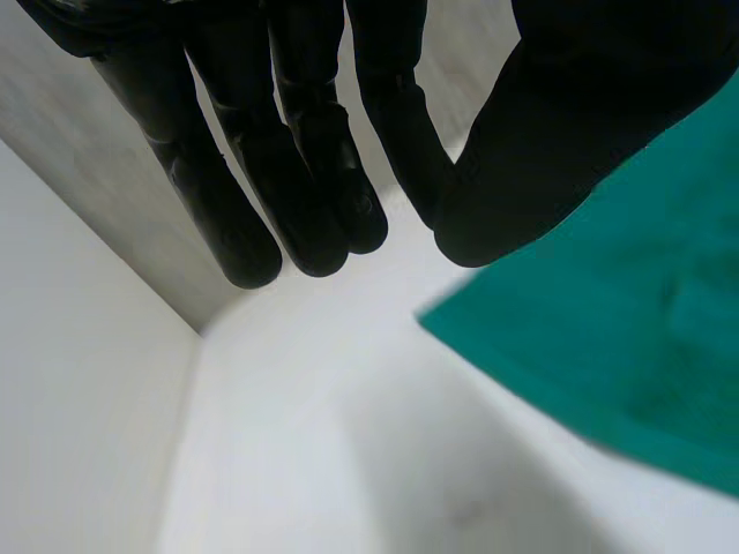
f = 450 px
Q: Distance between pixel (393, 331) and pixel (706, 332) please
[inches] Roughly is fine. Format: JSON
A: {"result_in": 9}
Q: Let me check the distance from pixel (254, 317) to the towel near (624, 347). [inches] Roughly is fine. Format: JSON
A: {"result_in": 20}
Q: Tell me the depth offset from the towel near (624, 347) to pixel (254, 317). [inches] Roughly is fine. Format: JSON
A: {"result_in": 15}
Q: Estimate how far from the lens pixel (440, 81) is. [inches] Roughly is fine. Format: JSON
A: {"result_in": 28}
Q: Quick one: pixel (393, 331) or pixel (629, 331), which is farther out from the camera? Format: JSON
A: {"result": "pixel (393, 331)"}
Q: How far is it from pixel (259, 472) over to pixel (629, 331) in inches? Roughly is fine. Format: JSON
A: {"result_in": 12}
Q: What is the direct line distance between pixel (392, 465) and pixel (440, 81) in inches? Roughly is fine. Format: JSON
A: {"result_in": 24}
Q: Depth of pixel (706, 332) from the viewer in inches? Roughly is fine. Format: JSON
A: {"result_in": 10}
